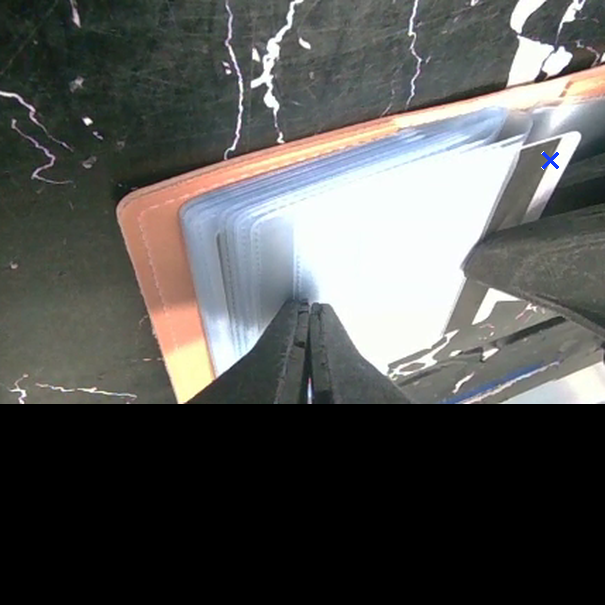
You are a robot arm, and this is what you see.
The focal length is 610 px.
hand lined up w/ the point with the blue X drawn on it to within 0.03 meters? No.
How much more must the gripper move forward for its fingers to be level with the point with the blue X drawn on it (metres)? 0.030
